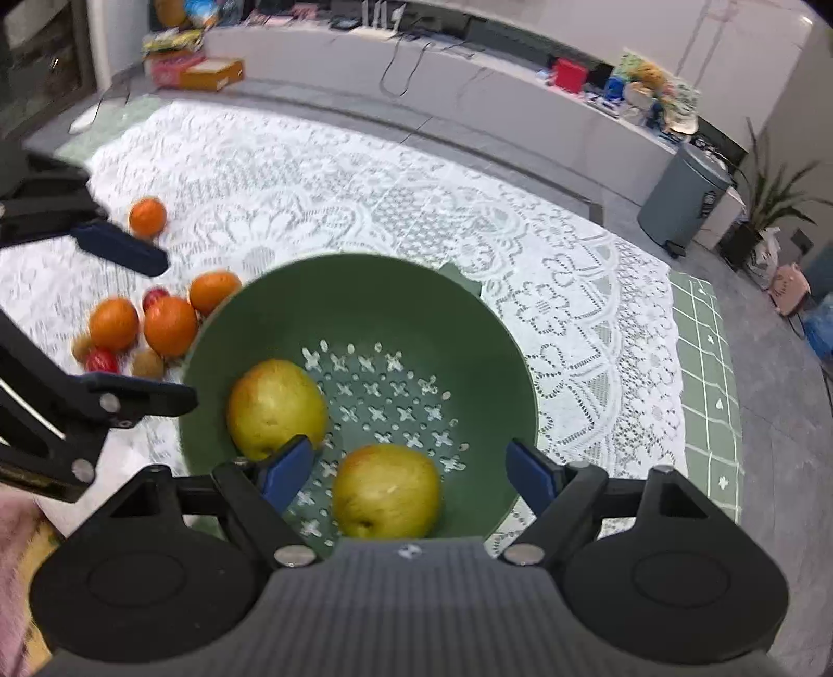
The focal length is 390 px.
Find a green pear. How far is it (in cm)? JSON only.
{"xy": [386, 487], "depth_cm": 19.0}
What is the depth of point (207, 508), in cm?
8.5
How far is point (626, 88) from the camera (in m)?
1.179
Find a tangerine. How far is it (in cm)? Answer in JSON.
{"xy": [172, 323], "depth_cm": 24.8}
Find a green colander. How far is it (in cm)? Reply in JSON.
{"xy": [409, 360], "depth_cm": 29.7}
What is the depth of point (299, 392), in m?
0.219
